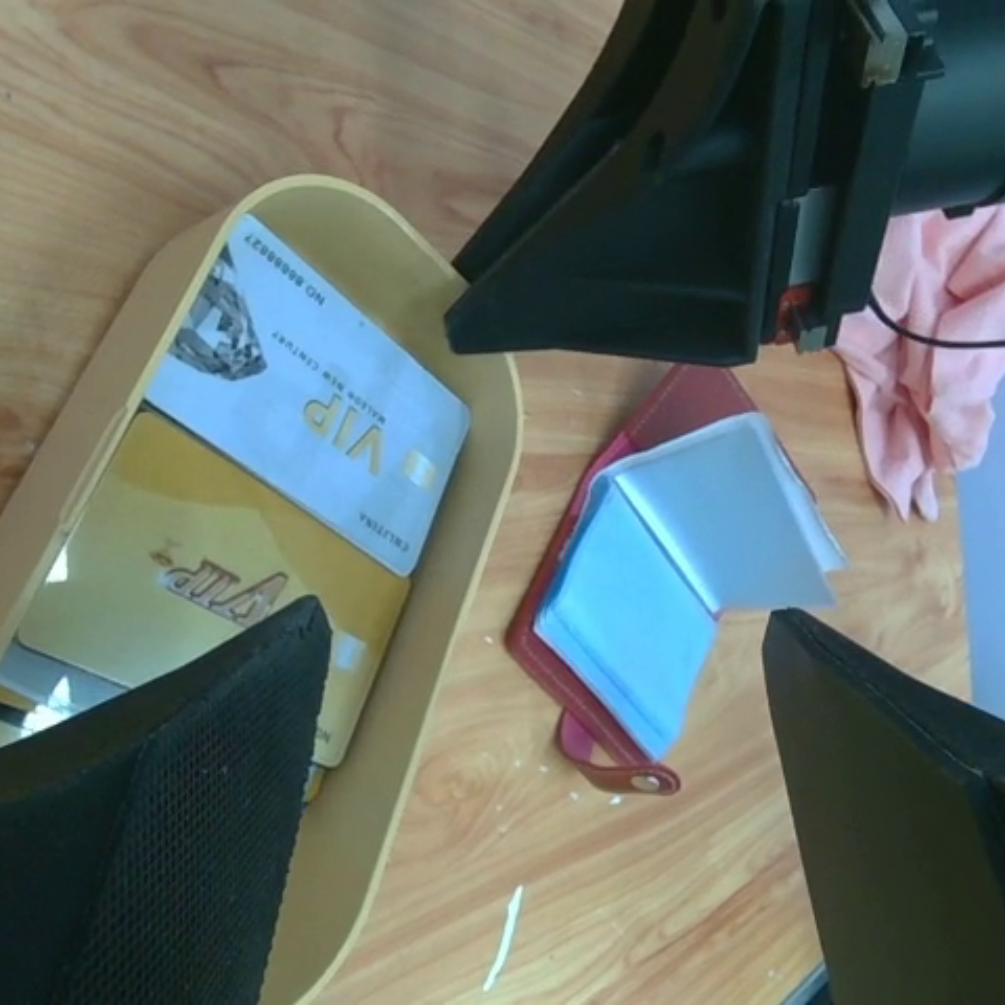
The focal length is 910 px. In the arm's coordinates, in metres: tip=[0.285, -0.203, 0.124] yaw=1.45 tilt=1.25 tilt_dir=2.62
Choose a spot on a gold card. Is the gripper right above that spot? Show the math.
Gold card: at (193, 549)
Where the gripper would land: (191, 636)
Offset right in the image ≈ -0.014 m
Offset up in the image ≈ 0.018 m
Image right, in the arm's axes = (cos(yaw), sin(yaw)) = (cos(1.45), sin(1.45)) = (0.121, 0.993)
Image up, in the arm's axes = (-sin(yaw), cos(yaw)) = (-0.993, 0.121)
Move = offset right × image right + offset up × image up = -0.014 × (0.121, 0.993) + 0.018 × (-0.993, 0.121) = (-0.020, -0.012) m
Goal = tip + move = (0.285, -0.203) + (-0.020, -0.012) = (0.265, -0.215) m
Length of the move = √((-0.020)² + (-0.012)²) = 0.023 m
Lined up (within 0.02 m)? 0.023 ≥ 0.02, so no
